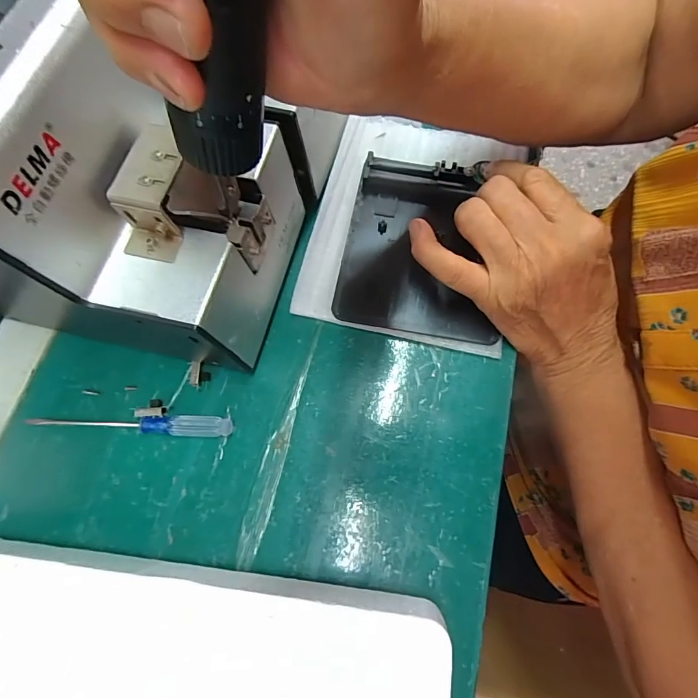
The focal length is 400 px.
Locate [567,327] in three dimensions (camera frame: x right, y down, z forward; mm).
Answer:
(134, -13, 233)

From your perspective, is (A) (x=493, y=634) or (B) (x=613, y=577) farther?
(A) (x=493, y=634)

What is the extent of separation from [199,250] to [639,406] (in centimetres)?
26.8

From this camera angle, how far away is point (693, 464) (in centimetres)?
19.4

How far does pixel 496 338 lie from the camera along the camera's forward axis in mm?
254

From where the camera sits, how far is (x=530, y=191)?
226mm

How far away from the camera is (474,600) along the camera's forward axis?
21.5 cm

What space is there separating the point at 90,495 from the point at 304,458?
126 millimetres

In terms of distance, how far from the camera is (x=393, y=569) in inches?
8.79

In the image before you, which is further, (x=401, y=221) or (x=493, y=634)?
(x=493, y=634)

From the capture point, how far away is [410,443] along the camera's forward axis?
0.243 meters

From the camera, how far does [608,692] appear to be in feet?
1.301

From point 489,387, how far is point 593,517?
0.345 ft

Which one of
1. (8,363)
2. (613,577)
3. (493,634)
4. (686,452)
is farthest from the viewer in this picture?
(493,634)

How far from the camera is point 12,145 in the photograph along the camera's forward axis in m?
0.155

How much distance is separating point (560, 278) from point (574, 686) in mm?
457

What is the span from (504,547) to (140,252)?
438 mm

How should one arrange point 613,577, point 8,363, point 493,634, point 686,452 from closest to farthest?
point 686,452 < point 613,577 < point 8,363 < point 493,634

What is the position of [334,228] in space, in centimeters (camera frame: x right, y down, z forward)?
(-0.9, -8.6, 28.4)

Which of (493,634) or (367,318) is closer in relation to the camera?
(367,318)

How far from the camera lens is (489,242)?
0.219 meters

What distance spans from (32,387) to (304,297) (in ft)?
0.597

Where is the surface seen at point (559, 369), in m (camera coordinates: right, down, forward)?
(0.137, 0.013, 0.247)
